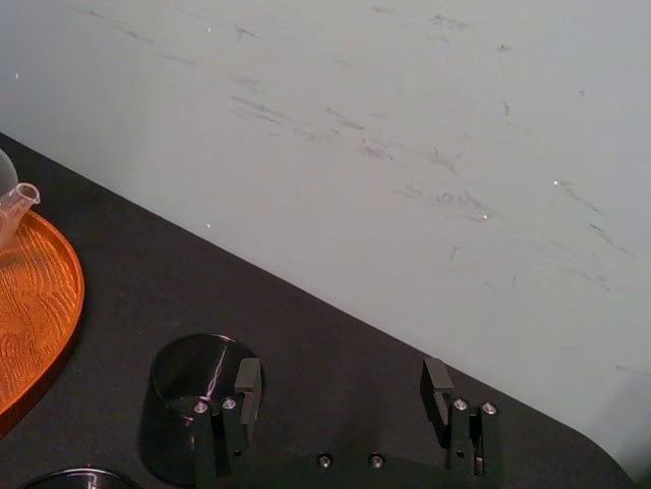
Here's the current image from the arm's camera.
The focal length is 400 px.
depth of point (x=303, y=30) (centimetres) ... 36.2
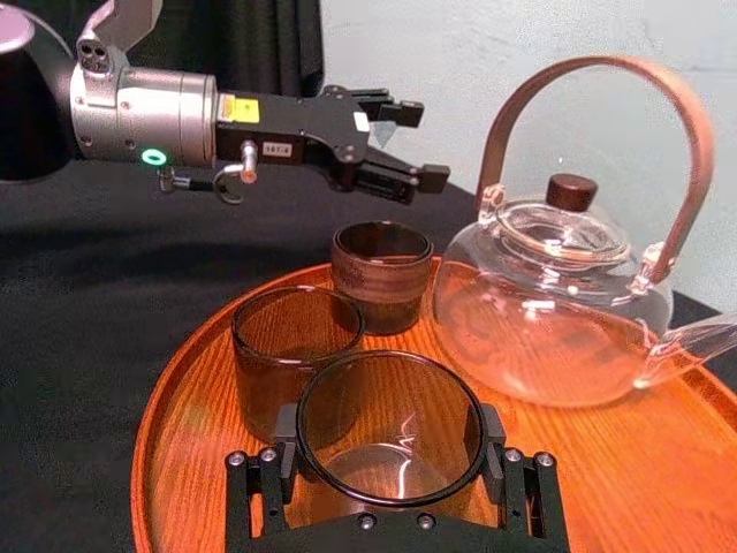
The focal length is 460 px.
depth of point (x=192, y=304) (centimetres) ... 34.4
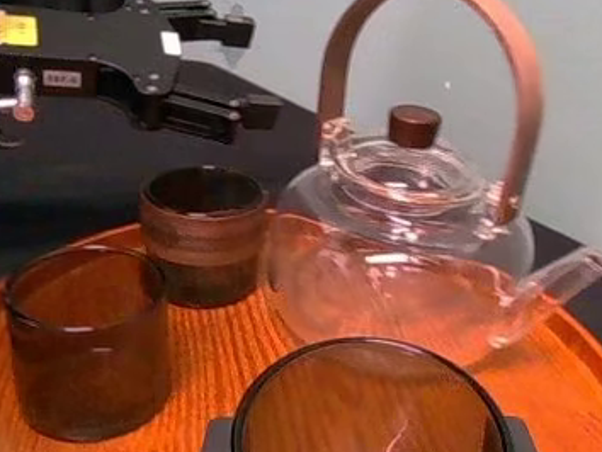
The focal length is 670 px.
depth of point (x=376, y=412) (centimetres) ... 19.5
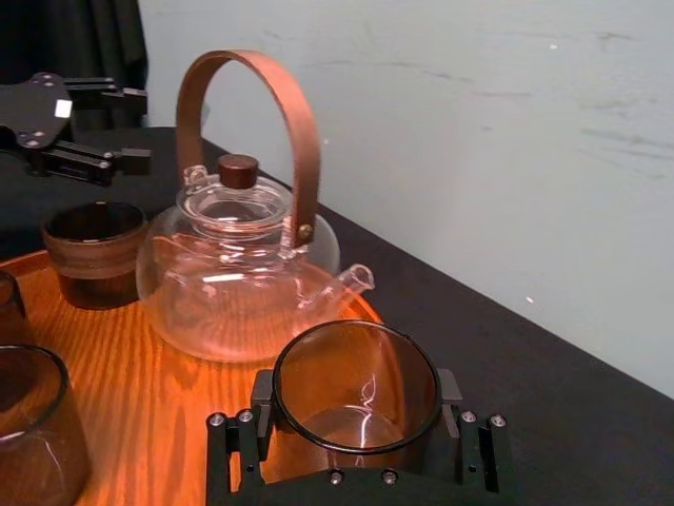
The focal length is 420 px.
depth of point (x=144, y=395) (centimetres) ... 24.6
